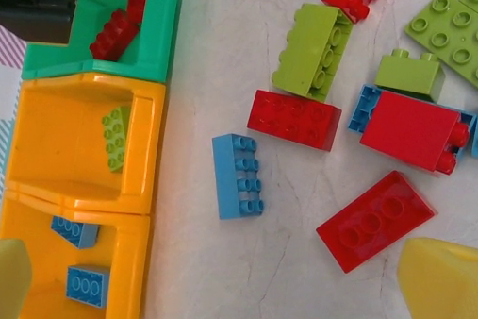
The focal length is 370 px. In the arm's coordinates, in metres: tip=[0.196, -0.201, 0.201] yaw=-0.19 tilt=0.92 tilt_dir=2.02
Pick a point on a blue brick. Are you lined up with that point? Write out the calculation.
Blue brick: at (80, 234)
Spot straight below the gripper: (383, 227)
Error right in the image ≈ -0.303 m
Error up in the image ≈ -0.014 m
Image right, in the arm's axes = (cos(yaw), sin(yaw)) = (cos(-0.19), sin(-0.19)) = (0.982, -0.189)
Image up, in the arm's axes = (-sin(yaw), cos(yaw)) = (0.189, 0.982)
Move = error right · image right + error up · image up = -0.303 · (0.982, -0.189) + (-0.014) · (0.189, 0.982) = (-0.300, 0.044) m
Target = tip + move = (0.196, -0.201) + (-0.300, 0.044) = (-0.104, -0.157) m
Distance to move = √((-0.300)² + 0.044²) = 0.303 m
Lined up (within 0.02 m)? 0.303 ≥ 0.02, so no
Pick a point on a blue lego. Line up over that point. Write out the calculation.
Blue lego: at (236, 163)
Spot straight below the gripper: (383, 227)
Error right in the image ≈ -0.098 m
Error up in the image ≈ 0.044 m
Image right, in the arm's axes = (cos(yaw), sin(yaw)) = (cos(-0.19), sin(-0.19)) = (0.982, -0.189)
Image up, in the arm's axes = (-sin(yaw), cos(yaw)) = (0.189, 0.982)
Move = error right · image right + error up · image up = -0.098 · (0.982, -0.189) + 0.044 · (0.189, 0.982) = (-0.088, 0.062) m
Target = tip + move = (0.196, -0.201) + (-0.088, 0.062) = (0.108, -0.139) m
Distance to move = √((-0.088)² + 0.062²) = 0.108 m
Lined up before the move (within 0.02 m)? 0.108 ≥ 0.02, so no
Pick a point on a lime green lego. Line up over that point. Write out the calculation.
Lime green lego: at (311, 58)
Spot straight below the gripper: (383, 227)
Error right in the image ≈ -0.031 m
Error up in the image ≈ 0.111 m
Image right, in the arm's axes = (cos(yaw), sin(yaw)) = (cos(-0.19), sin(-0.19)) = (0.982, -0.189)
Image up, in the arm's axes = (-sin(yaw), cos(yaw)) = (0.189, 0.982)
Move = error right · image right + error up · image up = -0.031 · (0.982, -0.189) + 0.111 · (0.189, 0.982) = (-0.009, 0.115) m
Target = tip + move = (0.196, -0.201) + (-0.009, 0.115) = (0.187, -0.086) m
Distance to move = √((-0.009)² + 0.115²) = 0.115 m
Lined up before the move (within 0.02 m)? 0.115 ≥ 0.02, so no
